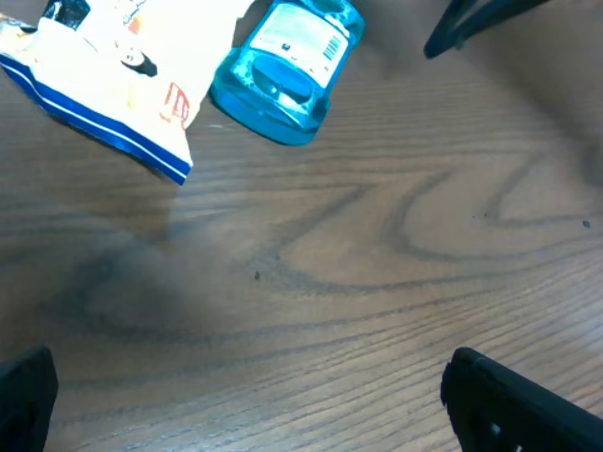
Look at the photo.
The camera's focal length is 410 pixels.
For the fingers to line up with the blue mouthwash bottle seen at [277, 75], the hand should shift 0.7 in to the right.
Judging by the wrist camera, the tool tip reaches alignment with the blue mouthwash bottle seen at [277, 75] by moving up.
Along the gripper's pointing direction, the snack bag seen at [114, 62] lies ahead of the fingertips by 5.9 in.
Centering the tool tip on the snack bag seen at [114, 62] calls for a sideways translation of 2.6 in to the left.
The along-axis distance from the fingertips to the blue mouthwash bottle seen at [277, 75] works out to 8.1 in.
